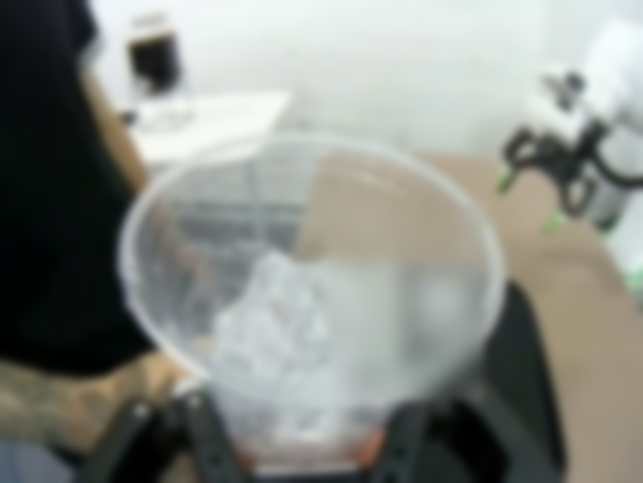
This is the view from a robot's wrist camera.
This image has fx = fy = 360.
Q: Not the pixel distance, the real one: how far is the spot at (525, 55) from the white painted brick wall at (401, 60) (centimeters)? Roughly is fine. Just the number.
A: 59
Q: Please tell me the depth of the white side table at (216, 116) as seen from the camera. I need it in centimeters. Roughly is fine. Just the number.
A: 109
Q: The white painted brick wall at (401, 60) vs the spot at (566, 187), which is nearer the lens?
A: spot at (566, 187)
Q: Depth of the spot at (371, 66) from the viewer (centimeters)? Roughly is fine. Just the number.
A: 147
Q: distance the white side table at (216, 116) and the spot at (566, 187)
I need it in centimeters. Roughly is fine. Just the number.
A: 101
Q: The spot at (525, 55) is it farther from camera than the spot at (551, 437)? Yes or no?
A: yes
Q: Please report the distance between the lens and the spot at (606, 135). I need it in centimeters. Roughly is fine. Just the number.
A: 35
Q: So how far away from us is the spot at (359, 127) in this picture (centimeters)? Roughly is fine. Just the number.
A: 168
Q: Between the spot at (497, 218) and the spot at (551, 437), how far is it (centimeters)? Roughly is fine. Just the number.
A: 42
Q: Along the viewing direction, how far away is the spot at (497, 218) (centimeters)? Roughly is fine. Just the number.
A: 61
